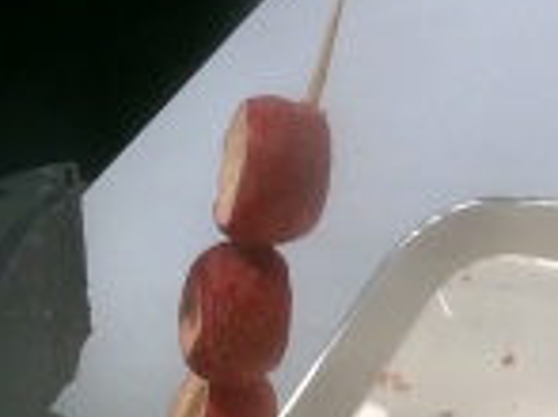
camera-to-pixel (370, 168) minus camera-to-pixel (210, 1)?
-0.879m
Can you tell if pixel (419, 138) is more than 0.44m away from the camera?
no
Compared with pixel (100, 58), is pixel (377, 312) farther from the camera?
no
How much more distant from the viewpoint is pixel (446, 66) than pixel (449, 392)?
0.133m
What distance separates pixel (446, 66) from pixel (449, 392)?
0.176m
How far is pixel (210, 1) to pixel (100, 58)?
0.188m
